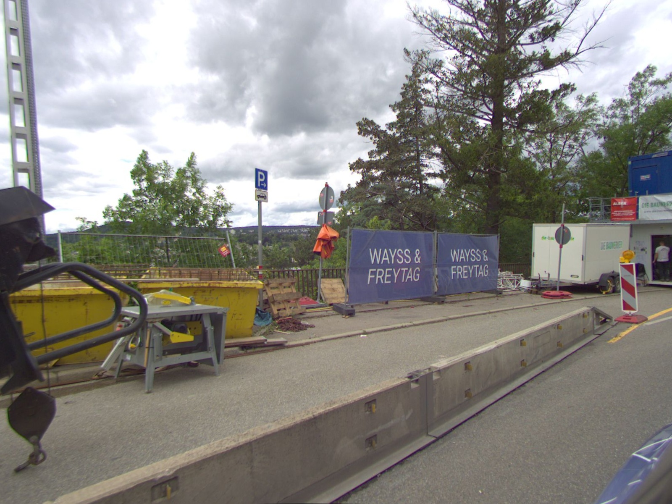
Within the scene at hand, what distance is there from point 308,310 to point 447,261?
16.3 feet

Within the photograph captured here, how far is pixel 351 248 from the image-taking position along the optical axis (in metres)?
9.97

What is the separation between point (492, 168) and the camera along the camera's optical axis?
18539 mm

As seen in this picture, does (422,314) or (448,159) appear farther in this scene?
(448,159)

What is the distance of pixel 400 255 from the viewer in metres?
11.0

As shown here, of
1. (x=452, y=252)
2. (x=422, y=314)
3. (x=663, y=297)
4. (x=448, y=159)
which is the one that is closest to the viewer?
(x=422, y=314)

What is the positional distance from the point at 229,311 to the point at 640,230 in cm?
2045

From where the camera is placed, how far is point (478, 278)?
13565 mm

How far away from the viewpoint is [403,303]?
1141 cm

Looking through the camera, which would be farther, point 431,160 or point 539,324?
point 431,160

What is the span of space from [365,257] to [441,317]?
7.19 ft

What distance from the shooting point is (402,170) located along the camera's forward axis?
21.2m

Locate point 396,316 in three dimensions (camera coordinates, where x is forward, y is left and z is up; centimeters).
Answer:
(962, -137, -141)

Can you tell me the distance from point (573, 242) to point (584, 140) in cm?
1402

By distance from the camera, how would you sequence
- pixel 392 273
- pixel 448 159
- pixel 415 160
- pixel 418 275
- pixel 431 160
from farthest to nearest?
pixel 431 160
pixel 415 160
pixel 448 159
pixel 418 275
pixel 392 273

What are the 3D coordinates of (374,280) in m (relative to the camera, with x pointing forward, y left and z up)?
(10.53, -0.95, -0.69)

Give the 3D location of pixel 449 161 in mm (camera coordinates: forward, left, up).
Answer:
(18919, -5027, 3878)

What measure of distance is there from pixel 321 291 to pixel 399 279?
208 centimetres

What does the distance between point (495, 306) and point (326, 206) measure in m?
5.30

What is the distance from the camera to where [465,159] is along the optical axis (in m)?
18.8

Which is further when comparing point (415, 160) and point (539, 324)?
point (415, 160)

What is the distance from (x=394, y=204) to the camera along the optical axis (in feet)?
67.9

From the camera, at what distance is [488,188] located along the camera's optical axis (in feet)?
59.6
